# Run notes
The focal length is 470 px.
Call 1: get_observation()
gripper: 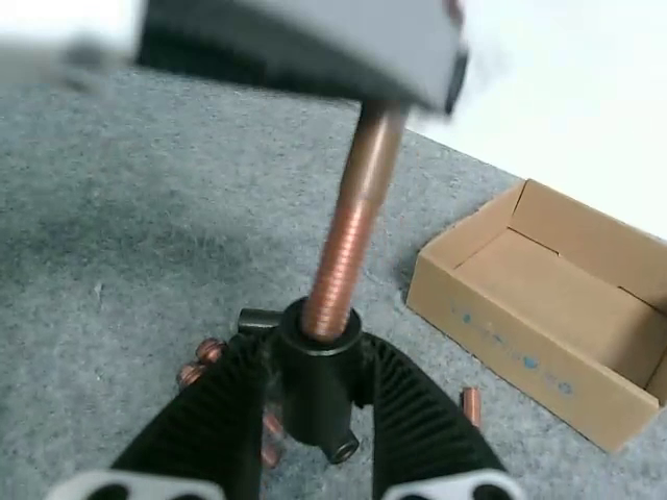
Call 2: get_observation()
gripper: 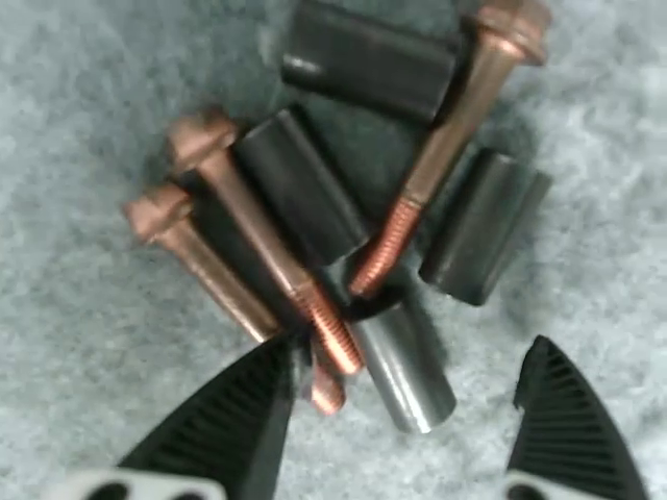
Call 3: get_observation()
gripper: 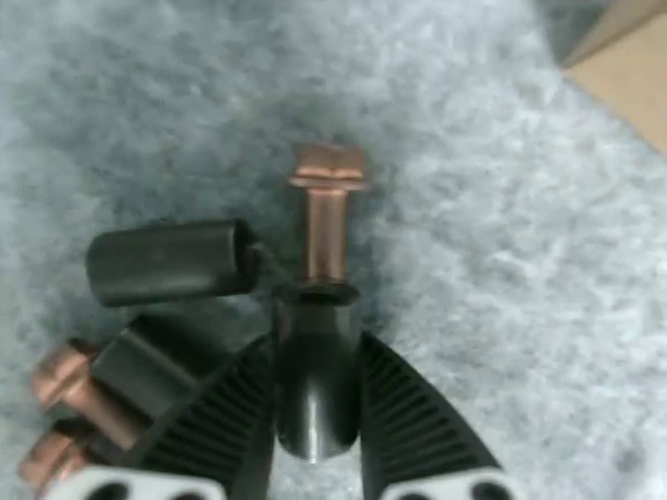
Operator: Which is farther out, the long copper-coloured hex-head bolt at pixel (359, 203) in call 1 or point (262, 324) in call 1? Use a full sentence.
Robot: Of the two, the long copper-coloured hex-head bolt at pixel (359, 203) in call 1 and point (262, 324) in call 1, the farther is point (262, 324) in call 1.
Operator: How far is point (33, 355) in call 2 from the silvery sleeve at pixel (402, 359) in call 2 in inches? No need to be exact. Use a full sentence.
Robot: The 3D distance between point (33, 355) in call 2 and the silvery sleeve at pixel (402, 359) in call 2 comes to 4 inches.
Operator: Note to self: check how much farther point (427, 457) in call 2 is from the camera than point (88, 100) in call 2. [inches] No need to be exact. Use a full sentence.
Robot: How much farther point (427, 457) in call 2 is than point (88, 100) in call 2 from the camera: 1 inch.
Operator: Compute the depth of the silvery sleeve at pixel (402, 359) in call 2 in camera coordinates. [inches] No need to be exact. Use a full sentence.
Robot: Relative to the camera, the silvery sleeve at pixel (402, 359) in call 2 sits at a depth of 5 inches.
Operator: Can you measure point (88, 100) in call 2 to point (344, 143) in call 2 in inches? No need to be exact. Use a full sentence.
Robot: The vector from point (88, 100) in call 2 to point (344, 143) in call 2 has a length of 2 inches.
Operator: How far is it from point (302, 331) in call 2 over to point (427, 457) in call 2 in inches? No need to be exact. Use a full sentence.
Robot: The estimated distance from point (427, 457) in call 2 to point (302, 331) in call 2 is 2 inches.
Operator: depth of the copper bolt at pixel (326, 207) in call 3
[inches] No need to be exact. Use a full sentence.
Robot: The distance from the camera to the copper bolt at pixel (326, 207) in call 3 is 4 inches.
